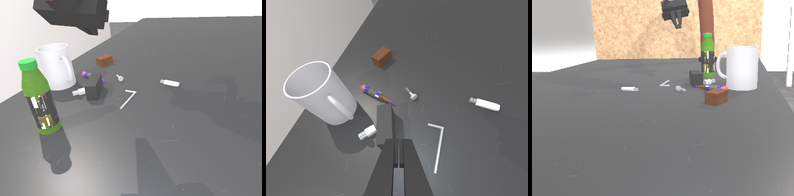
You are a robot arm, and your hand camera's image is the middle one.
<question>Quick check: how far is the marker located at (374, 93) from the spot at pixel (335, 110) (cm)? Round it. Answer in a sentence.</question>
<answer>That's roughly 9 centimeters.</answer>
<question>Range to the spot at pixel (306, 183) (cm)? Round it. Tell me briefly.</question>
<answer>24 centimeters.</answer>
<question>depth of the bolt located at (411, 93)
[cm] Round it. Tell me briefly.</question>
<answer>About 30 centimeters.</answer>
<question>Would the hex key located at (438, 146) be more than 37 centimeters from the camera in this shot? Answer yes or no.</question>
<answer>No.</answer>
<question>Estimate how far the bolt located at (411, 93) lies from the hex key located at (438, 146) in the physical scene. [cm] Round it. Answer in a sentence.</question>
<answer>That's roughly 12 centimeters.</answer>
<question>how far the block located at (385, 124) from the mug located at (318, 98)
[cm] Round it. Tell me briefly.</question>
<answer>Best guess: 12 centimeters.</answer>
<question>Say the depth of the block located at (385, 124). [cm] Round it. Tell me briefly.</question>
<answer>Close to 24 centimeters.</answer>
